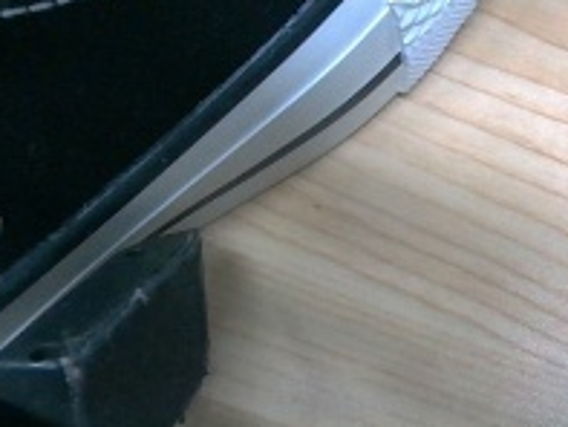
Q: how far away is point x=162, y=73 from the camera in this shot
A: 8.5 cm
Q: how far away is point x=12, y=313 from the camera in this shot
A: 8.3 cm
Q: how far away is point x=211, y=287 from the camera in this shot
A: 11.1 cm
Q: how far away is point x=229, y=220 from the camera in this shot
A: 11.7 cm
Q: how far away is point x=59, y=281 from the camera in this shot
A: 8.4 cm
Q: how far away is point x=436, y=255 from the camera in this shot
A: 10.7 cm
